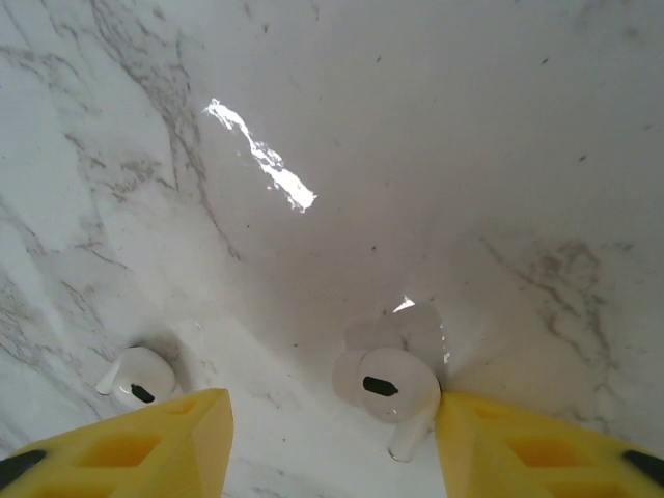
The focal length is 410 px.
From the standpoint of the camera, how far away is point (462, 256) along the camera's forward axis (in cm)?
7.6

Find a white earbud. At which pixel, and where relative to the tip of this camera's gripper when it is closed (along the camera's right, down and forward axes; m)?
[389, 385], offset (0.011, -0.007, -0.008)

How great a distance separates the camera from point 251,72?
7.6 centimetres

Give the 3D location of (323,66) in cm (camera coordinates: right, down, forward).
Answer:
(-0.2, -3.2, 7.1)

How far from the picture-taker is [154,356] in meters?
0.117

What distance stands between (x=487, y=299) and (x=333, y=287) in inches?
1.25

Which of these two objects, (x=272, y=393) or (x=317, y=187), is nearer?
(x=317, y=187)

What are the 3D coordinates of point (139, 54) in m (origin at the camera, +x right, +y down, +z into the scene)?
(-0.040, -0.040, 0.083)

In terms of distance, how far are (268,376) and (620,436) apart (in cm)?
8.0

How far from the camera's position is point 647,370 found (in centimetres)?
7.3

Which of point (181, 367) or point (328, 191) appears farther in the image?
point (181, 367)

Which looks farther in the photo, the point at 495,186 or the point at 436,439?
the point at 436,439

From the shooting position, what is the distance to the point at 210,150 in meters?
0.086

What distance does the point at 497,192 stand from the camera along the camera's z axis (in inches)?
2.73

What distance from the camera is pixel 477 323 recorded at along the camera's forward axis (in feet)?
0.265

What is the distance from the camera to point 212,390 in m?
0.086

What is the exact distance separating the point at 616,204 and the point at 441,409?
0.053 metres

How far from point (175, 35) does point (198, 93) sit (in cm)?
1.1
